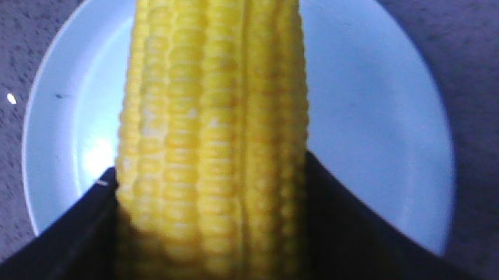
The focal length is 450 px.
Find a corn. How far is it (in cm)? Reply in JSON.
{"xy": [211, 149], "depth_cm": 8.5}
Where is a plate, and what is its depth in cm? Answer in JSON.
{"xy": [381, 133], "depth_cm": 19.4}
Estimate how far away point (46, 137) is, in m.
0.214
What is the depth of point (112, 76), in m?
0.222
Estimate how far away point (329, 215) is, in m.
0.086
